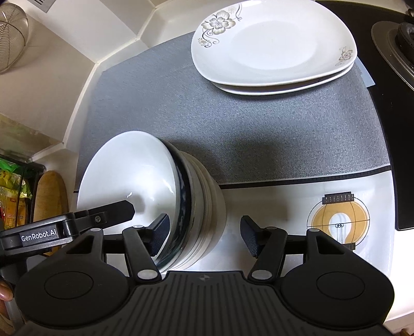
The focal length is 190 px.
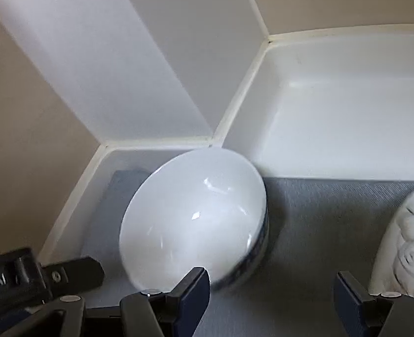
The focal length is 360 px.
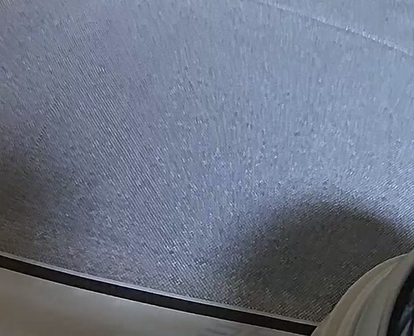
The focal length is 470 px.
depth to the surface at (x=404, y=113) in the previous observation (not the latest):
297 millimeters.
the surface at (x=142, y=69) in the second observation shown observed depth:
270 millimeters.
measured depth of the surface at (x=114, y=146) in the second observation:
372 millimeters.
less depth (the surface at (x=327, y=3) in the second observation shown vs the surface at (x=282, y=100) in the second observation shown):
The surface at (x=327, y=3) in the second observation shown.
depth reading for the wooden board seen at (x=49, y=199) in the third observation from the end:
372 millimeters.
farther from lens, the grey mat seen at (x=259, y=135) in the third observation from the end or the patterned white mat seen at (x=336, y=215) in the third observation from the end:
The grey mat.
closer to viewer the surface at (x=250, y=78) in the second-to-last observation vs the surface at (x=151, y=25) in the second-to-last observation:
The surface at (x=151, y=25) in the second-to-last observation.
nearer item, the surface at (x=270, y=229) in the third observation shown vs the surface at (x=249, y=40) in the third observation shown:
The surface at (x=270, y=229) in the third observation shown.
